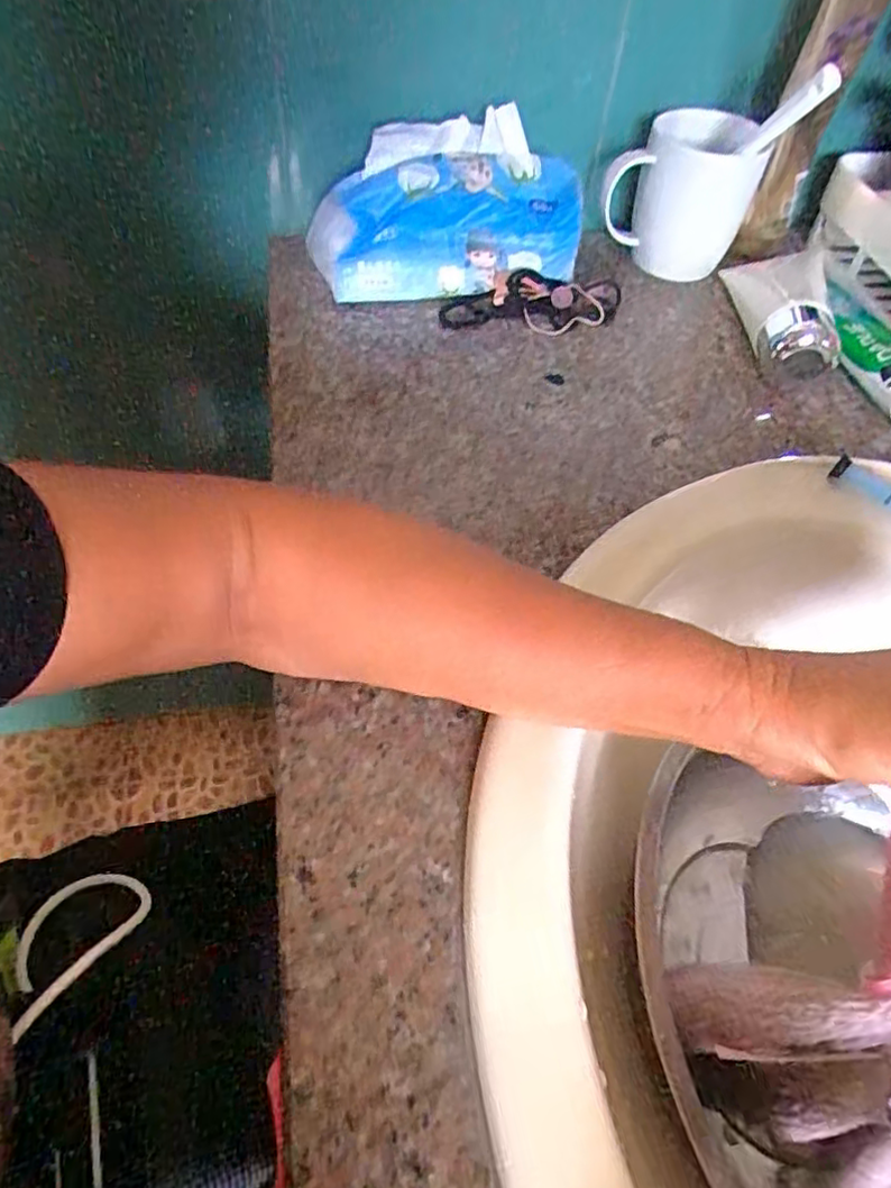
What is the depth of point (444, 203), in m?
0.472
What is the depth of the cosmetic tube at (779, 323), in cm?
49.9
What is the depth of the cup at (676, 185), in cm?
55.0
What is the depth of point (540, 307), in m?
0.512
